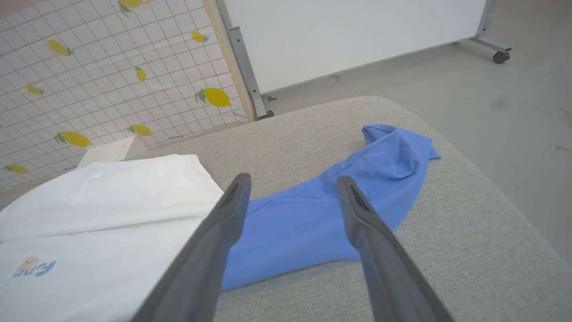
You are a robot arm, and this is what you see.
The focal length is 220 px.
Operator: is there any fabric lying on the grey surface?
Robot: yes, there's fabric lying on it.
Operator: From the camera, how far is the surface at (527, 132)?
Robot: 0.749 meters.
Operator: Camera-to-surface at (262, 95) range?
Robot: 1.124 meters.
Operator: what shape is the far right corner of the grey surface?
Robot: it's rounded.
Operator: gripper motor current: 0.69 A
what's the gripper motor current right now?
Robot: the gripper motor current is 0.69 A.
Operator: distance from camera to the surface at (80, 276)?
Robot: 0.240 meters.
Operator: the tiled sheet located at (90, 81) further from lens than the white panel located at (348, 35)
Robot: Nope.
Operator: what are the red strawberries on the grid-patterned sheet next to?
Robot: those aren't red strawberries, the sheet has yellow lemon-like fruit on it.
